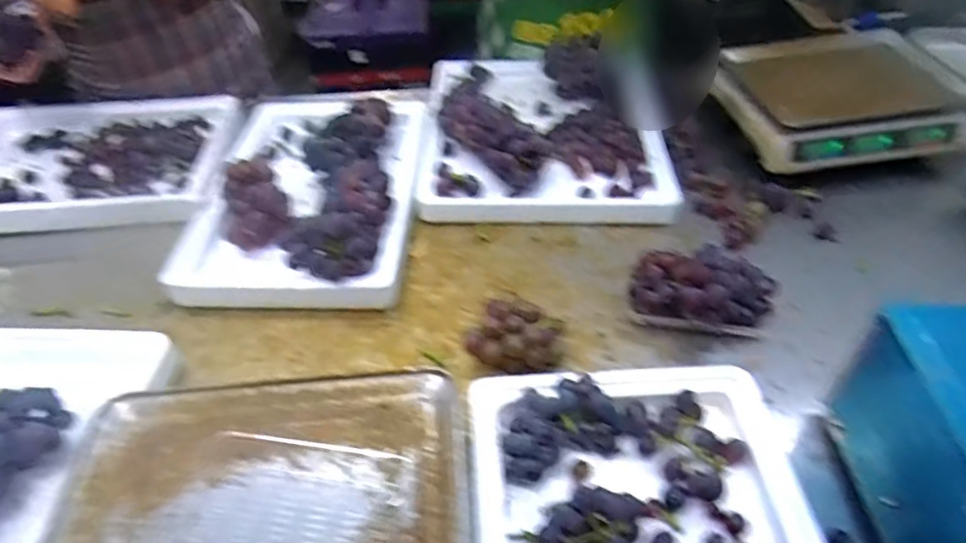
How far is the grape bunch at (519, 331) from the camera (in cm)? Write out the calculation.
Edge pixels: (463, 339), (562, 340)
Real size ≈ 11.5 cm
Size in pixels = sqrt((562 - 463)^2 + (340 - 339)^2) = 99 px
Focal length ≈ 610 px
Depth = focal length * real size / size in pixels = 610 * 11.5 / 99 = 70.9 cm
